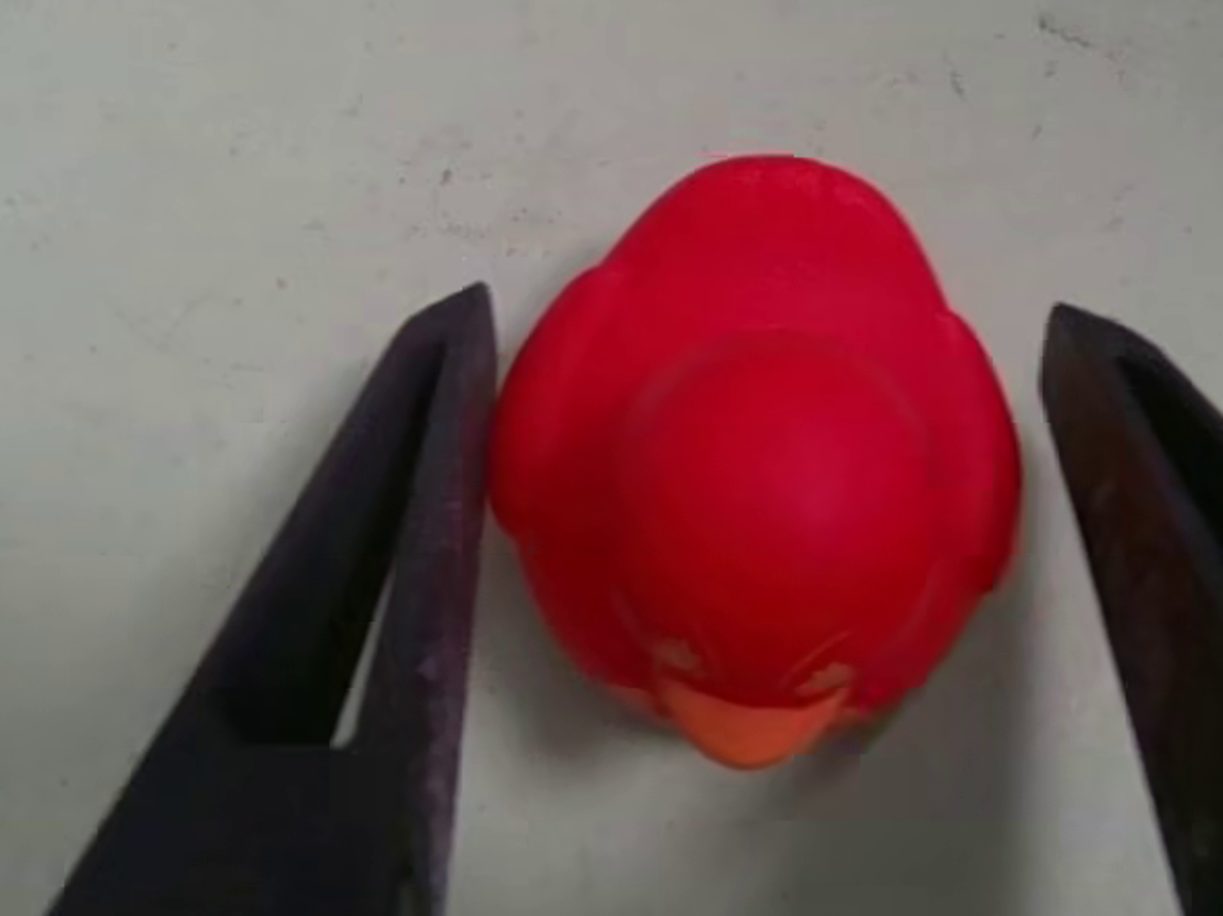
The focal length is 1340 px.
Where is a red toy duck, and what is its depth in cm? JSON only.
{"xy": [768, 456], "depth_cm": 10.0}
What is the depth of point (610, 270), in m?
0.125
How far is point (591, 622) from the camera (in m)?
0.115
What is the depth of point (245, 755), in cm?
8.2
